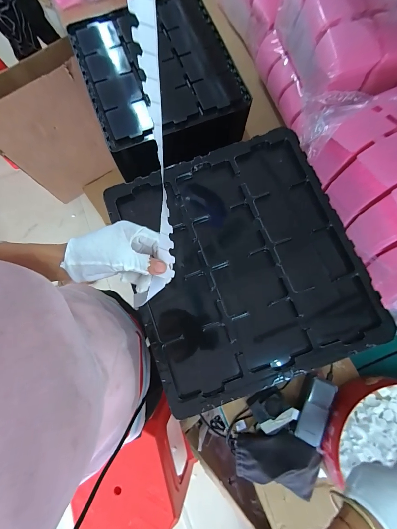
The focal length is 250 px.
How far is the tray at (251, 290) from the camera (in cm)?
39.3
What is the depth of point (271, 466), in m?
0.487
